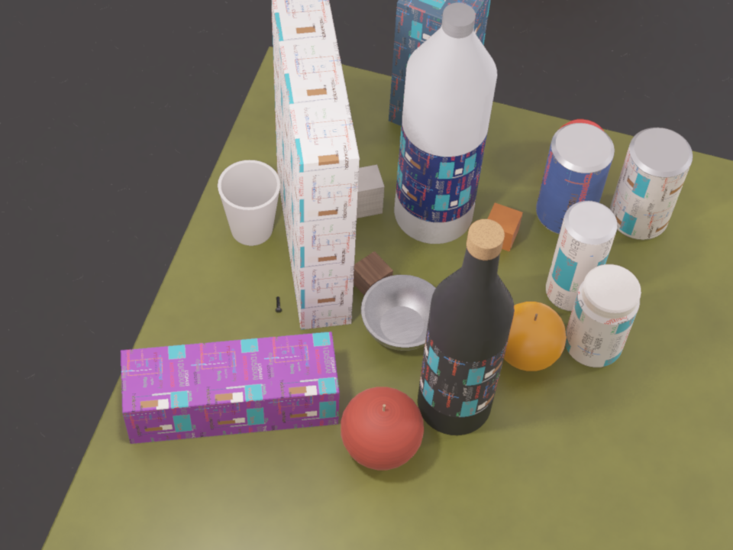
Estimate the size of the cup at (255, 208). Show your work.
Real span ≈ 8.9 cm
Edges: (241, 161), (265, 239)
Span in the image = √((265 − 241)² + (239 − 161)²) = 82 px
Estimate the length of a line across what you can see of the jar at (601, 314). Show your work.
Real span ≈ 6.0 cm
Edges: (574, 304), (631, 326)
Span in the image = √((631 − 574)² + (326 − 304)²) = 61 px
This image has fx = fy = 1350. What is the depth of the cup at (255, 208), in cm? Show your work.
Distance from the camera = focal length × real span / span in the image = 1350 × 8.9 / 82 = 146.5 cm
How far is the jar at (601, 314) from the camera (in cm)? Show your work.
Distance from the camera = focal length × real span / span in the image = 1350 × 6.0 / 61 = 132.8 cm
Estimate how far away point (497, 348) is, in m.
1.23
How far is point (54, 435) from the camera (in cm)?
230.8
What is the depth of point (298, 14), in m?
1.28
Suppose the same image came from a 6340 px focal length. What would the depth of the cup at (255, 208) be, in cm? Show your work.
Distance from the camera = focal length × real span / span in the image = 6340 × 8.9 / 82 = 688.1 cm
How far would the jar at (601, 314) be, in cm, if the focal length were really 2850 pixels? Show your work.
Distance from the camera = focal length × real span / span in the image = 2850 × 6.0 / 61 = 280.3 cm
